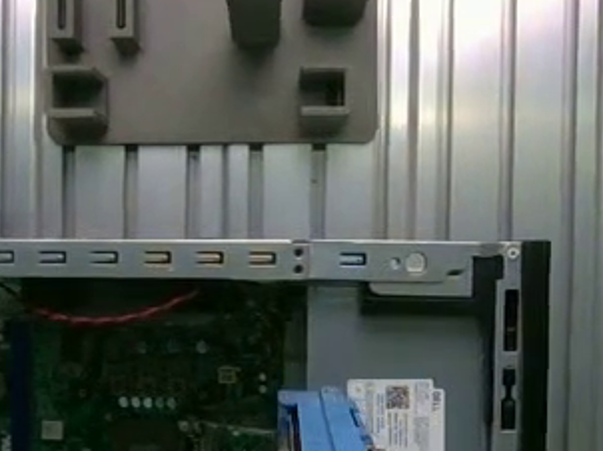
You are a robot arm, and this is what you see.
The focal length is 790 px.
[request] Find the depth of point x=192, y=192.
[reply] 50.6 cm
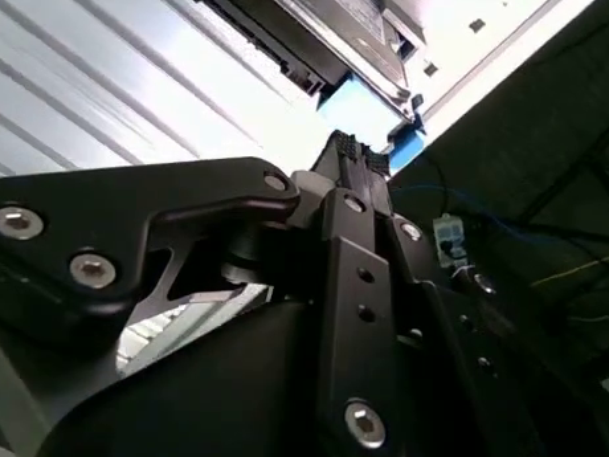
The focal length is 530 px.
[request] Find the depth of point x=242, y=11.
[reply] 18.3 cm
